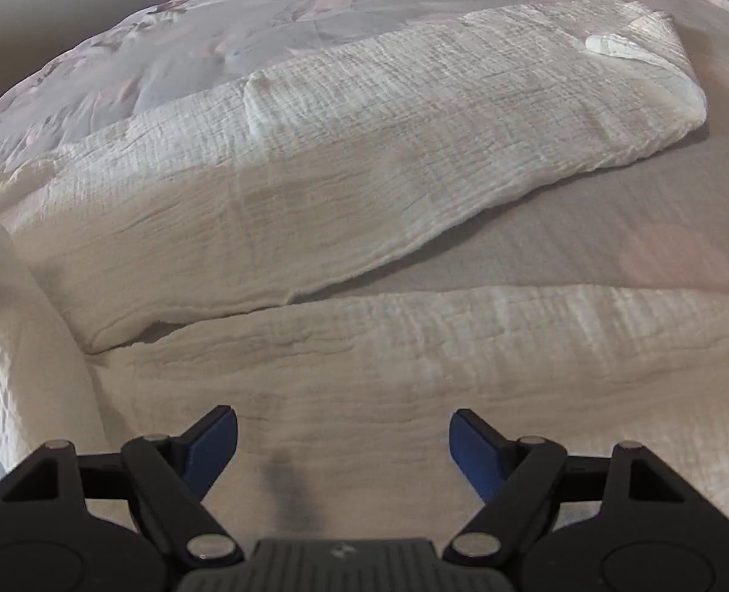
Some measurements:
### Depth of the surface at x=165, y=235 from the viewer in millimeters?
Approx. 274 mm

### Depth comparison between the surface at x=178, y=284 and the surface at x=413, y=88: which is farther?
The surface at x=413, y=88

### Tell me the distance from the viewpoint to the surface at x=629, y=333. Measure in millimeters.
Approx. 172 mm

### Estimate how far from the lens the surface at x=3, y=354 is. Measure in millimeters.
Approx. 151 mm

